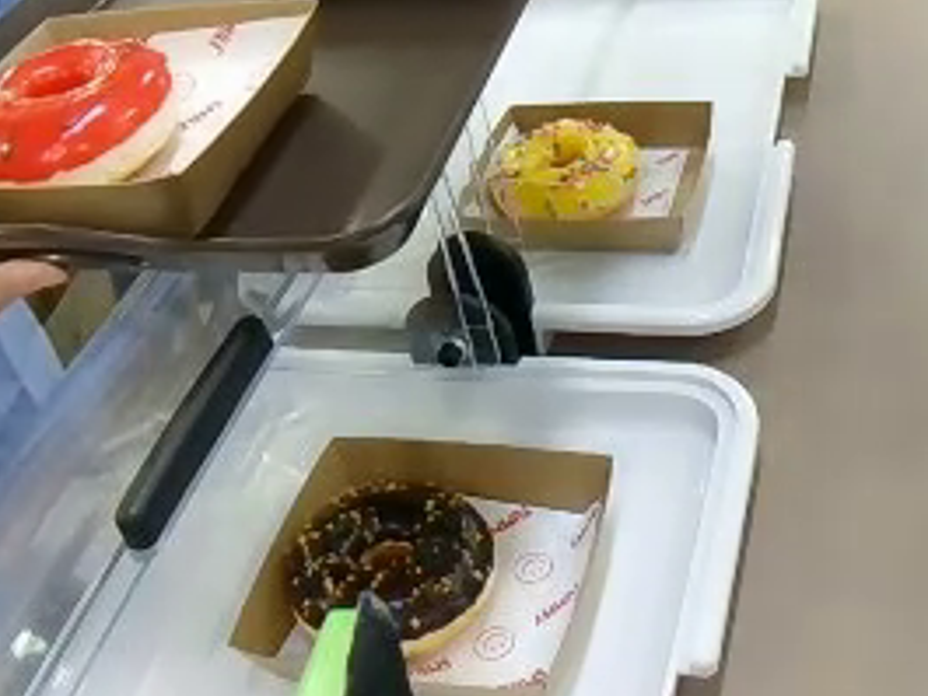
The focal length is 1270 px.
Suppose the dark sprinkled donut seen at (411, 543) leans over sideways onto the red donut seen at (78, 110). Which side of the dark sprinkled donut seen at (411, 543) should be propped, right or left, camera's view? Left
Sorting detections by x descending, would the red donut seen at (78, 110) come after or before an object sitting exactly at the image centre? After
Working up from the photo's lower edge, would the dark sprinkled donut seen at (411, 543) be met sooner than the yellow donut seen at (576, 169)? Yes
